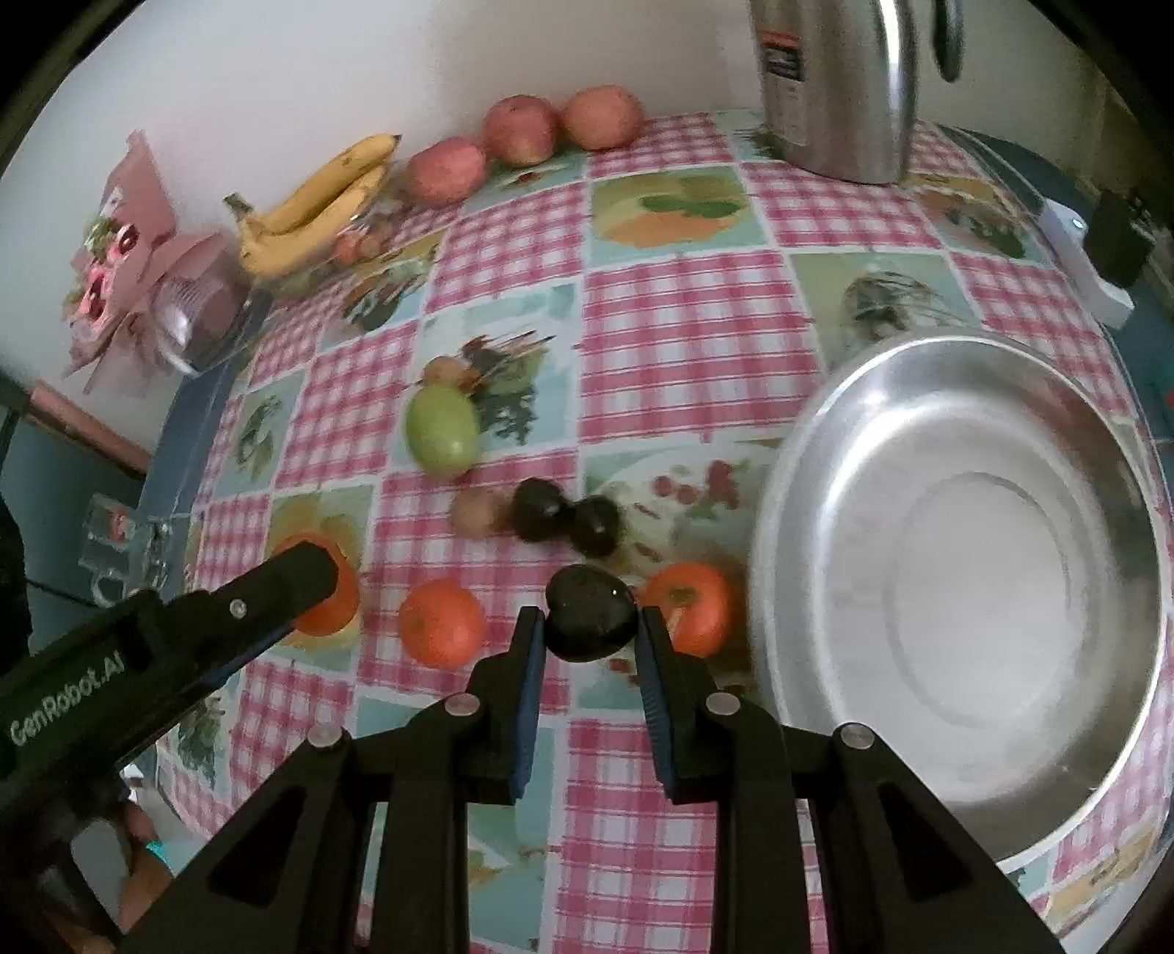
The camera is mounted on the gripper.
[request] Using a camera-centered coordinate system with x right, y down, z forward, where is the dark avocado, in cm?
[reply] (0.2, 2.9, 11.5)
